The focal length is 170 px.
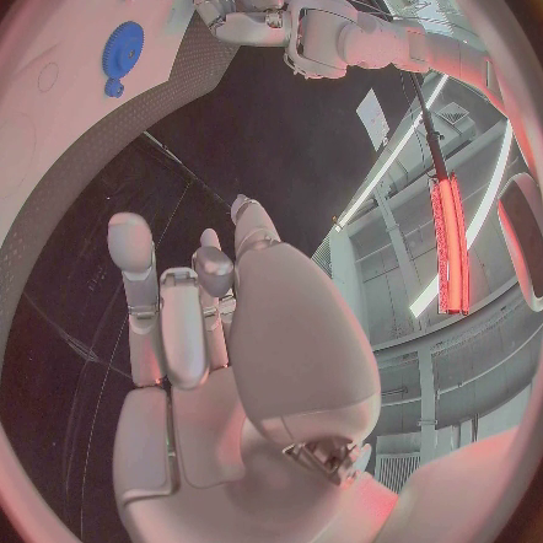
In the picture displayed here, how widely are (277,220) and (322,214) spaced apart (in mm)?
327

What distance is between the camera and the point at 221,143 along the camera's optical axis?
74.2 cm

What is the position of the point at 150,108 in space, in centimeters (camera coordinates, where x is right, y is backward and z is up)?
(-23.1, -20.5, 25.6)

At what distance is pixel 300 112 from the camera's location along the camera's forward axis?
74.2 centimetres

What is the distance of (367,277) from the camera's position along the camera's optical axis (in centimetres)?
305.8

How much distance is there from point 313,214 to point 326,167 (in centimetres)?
26.3

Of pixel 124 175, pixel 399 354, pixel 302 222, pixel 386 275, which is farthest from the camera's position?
pixel 386 275

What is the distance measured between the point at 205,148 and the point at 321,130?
2.166ft

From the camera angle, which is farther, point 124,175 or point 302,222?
point 302,222

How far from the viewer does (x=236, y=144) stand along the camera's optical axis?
2.512ft

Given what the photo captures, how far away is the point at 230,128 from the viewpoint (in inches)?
28.11

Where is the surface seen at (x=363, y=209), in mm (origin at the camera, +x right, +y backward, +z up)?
(2005, -3219, 1057)

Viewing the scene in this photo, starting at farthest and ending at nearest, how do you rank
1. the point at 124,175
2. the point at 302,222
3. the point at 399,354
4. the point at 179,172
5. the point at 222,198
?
the point at 399,354, the point at 302,222, the point at 222,198, the point at 179,172, the point at 124,175

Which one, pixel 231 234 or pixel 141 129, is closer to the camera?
pixel 141 129

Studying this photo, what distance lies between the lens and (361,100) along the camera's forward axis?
29.24 inches

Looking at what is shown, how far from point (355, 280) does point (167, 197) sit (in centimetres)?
301.7

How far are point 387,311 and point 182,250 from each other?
9.709 feet

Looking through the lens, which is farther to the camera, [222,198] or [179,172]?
[222,198]

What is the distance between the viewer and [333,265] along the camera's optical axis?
222.8 cm

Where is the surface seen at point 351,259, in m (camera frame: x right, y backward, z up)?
(1.574, -3.039, 0.173)

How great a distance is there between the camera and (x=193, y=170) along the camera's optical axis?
770 mm

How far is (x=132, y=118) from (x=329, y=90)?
3.270ft

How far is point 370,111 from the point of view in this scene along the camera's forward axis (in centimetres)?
78.6
